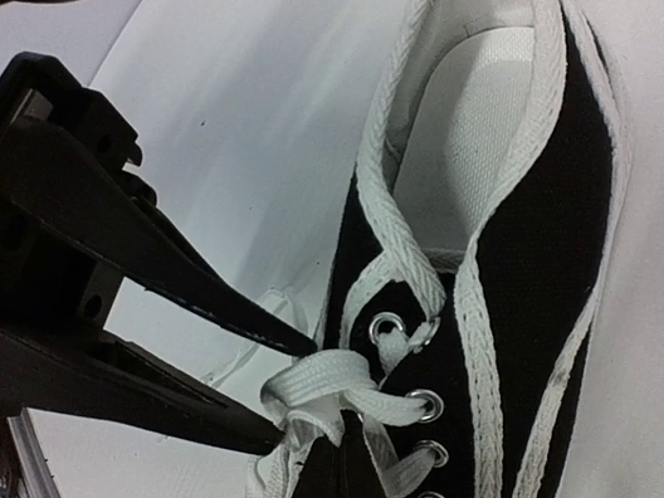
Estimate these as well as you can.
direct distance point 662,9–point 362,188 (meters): 0.16
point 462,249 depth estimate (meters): 0.12
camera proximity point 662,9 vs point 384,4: point 662,9
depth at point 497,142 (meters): 0.12
